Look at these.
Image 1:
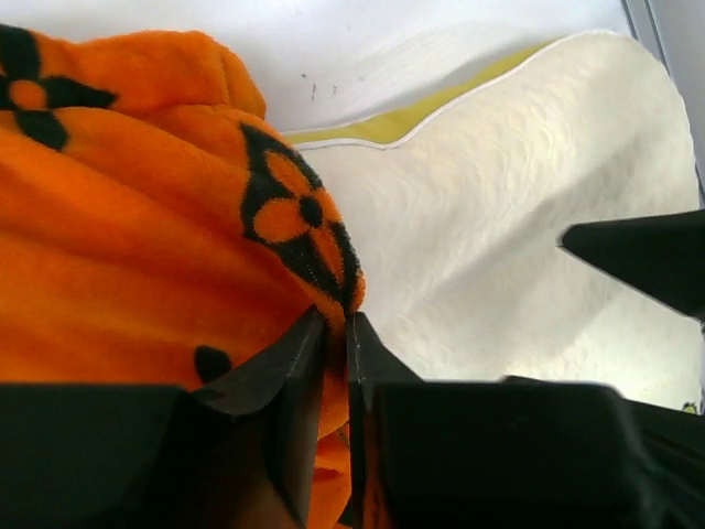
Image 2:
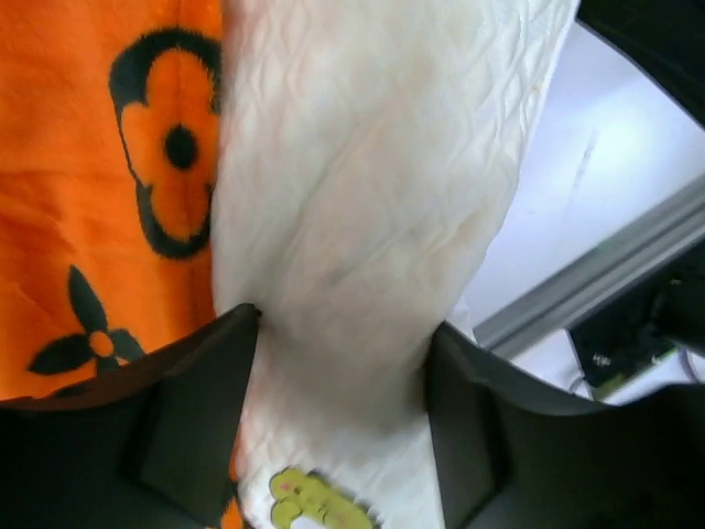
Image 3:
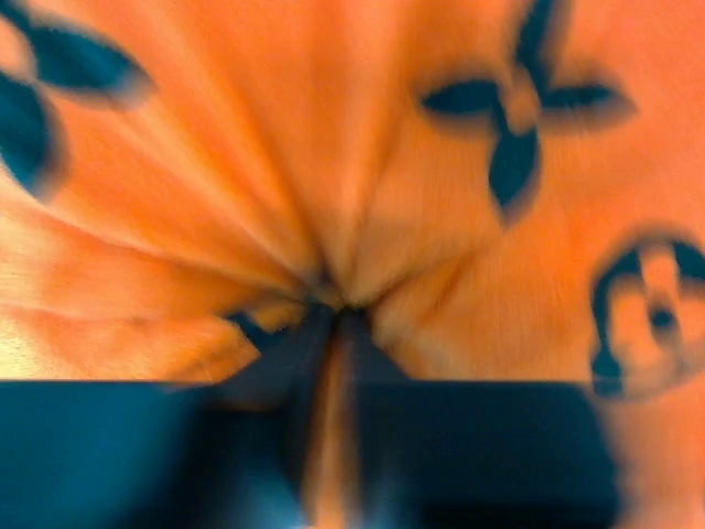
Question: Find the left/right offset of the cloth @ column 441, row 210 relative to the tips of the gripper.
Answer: right 3.0cm

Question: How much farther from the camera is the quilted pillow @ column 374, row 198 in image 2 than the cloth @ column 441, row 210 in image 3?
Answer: 2.3cm

